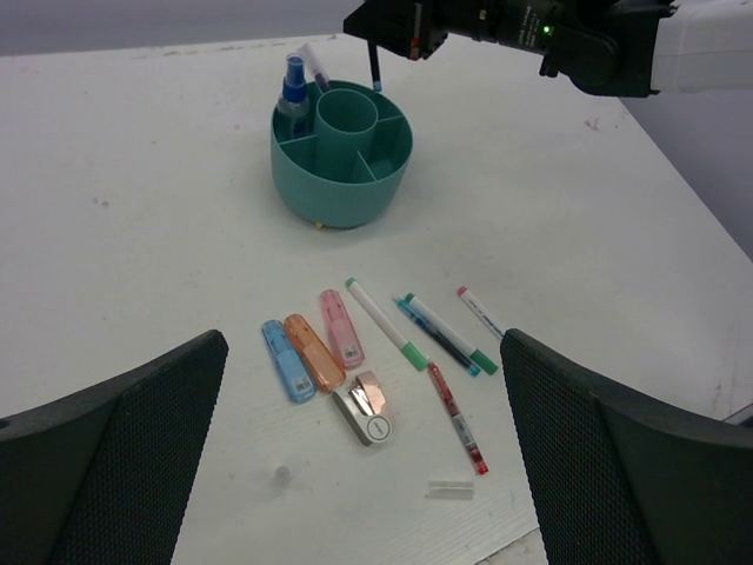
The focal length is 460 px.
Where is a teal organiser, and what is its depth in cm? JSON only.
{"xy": [322, 165], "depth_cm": 48.5}
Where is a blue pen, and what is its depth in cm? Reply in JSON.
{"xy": [294, 376], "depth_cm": 42.6}
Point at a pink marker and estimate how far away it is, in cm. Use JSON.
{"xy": [344, 338], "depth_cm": 45.5}
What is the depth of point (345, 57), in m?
0.673
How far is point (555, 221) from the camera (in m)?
0.609
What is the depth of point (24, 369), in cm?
39.2
